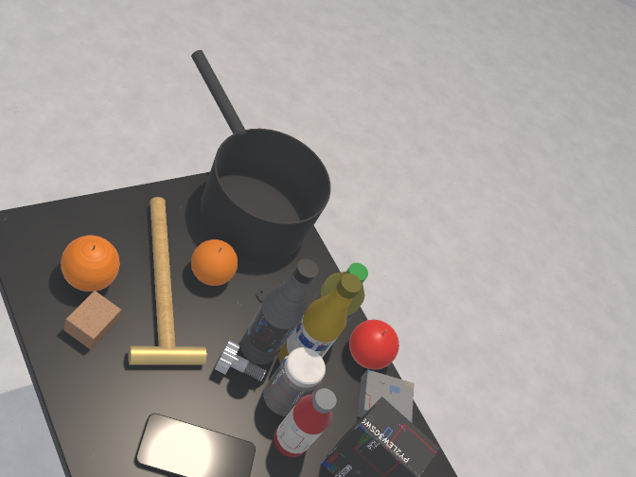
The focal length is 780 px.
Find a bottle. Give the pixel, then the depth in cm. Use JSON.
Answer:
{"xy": [305, 423], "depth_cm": 105.3}

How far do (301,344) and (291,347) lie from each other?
0.028 meters

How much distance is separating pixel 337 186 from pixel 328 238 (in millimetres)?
207

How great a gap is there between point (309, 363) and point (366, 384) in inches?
6.01

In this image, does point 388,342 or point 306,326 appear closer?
point 306,326

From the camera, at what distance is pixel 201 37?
2.553 metres

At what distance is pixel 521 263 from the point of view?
2.463 m

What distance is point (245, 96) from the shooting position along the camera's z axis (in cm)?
246.7

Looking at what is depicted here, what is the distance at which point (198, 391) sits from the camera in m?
1.142

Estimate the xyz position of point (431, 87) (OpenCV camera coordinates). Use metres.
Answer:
(0.407, -0.544, 2.824)

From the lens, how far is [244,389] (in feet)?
3.837

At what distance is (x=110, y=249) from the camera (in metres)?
1.144

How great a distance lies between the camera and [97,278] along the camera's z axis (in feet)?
3.690

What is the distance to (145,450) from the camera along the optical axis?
105.7 centimetres

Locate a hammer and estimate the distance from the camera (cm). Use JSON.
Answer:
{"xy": [164, 305], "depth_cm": 117.5}

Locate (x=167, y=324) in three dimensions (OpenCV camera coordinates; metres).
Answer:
(-0.224, 0.127, 1.158)

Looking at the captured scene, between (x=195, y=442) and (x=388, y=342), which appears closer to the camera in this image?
(x=195, y=442)

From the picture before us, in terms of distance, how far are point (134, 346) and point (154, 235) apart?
205 mm

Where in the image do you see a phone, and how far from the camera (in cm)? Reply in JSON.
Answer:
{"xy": [192, 450], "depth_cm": 108.0}

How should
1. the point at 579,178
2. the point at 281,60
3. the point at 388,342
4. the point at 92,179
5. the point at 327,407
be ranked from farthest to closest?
the point at 579,178
the point at 281,60
the point at 92,179
the point at 388,342
the point at 327,407
